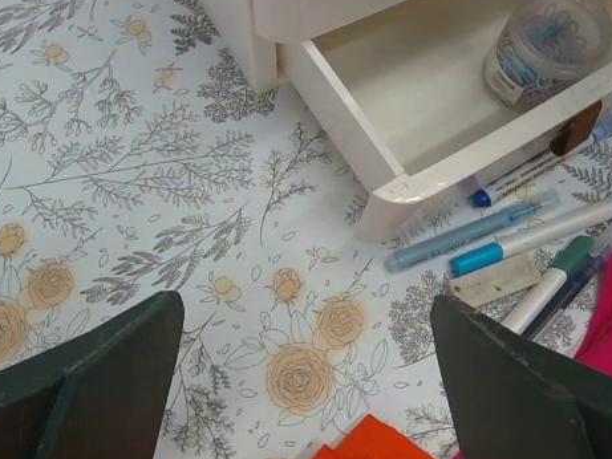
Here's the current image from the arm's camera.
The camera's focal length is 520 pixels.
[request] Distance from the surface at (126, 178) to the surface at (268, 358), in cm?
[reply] 14.5
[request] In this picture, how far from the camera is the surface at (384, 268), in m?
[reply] 0.322
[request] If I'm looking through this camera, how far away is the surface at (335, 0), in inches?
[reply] 10.1
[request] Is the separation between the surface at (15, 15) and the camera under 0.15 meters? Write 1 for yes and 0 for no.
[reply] 0
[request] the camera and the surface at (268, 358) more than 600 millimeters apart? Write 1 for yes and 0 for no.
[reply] 0
